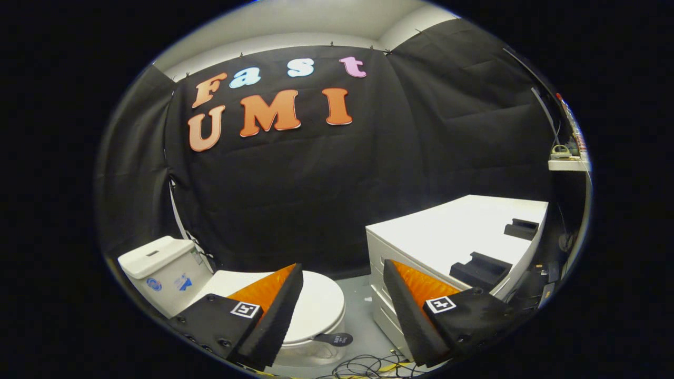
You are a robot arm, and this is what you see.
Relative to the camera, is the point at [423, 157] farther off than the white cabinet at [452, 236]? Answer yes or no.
yes
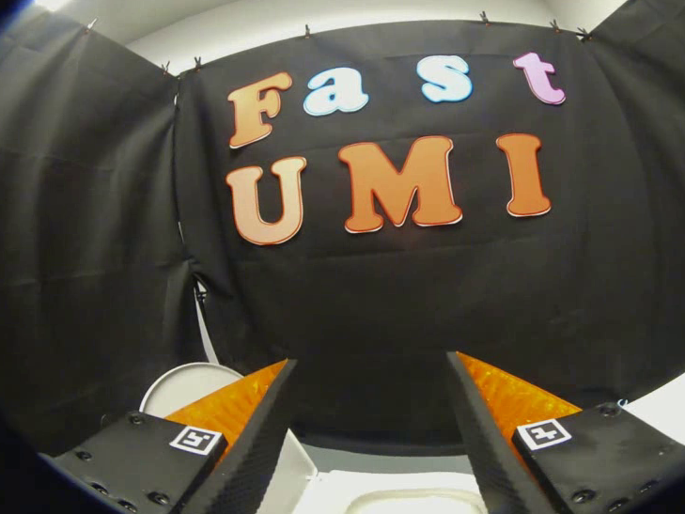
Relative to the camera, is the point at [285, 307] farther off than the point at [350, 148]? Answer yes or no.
yes
